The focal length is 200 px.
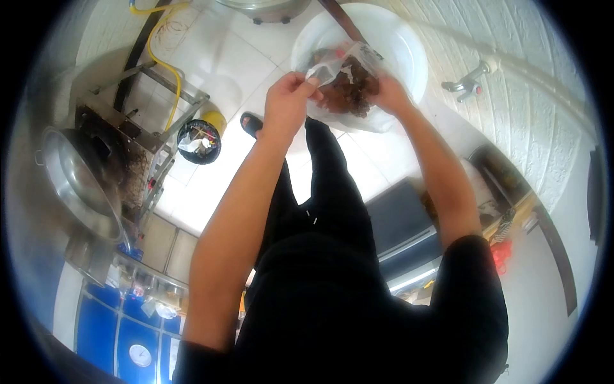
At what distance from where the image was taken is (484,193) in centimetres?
140.2

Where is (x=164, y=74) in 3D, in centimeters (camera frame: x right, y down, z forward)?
(-84.8, -73.9, 78.8)

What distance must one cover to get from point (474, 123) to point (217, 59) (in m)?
1.333

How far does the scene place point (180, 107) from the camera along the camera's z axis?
109.0 cm

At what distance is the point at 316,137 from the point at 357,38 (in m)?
0.462

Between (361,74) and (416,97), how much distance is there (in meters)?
0.296

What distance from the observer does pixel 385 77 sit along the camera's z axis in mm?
406

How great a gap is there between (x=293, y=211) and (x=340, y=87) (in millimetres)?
398

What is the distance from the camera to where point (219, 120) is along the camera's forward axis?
45.24 inches

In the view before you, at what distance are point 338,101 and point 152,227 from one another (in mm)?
2358

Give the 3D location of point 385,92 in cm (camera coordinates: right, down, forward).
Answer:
(20.6, -26.2, 41.4)

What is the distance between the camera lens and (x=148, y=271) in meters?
1.582

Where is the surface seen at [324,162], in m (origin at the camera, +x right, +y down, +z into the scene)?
(0.077, -0.131, 0.748)

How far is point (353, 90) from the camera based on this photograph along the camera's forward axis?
0.511 m

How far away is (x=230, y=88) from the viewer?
3.320 ft

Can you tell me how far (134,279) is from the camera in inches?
63.13

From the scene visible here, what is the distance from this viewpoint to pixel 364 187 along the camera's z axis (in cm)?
170.7
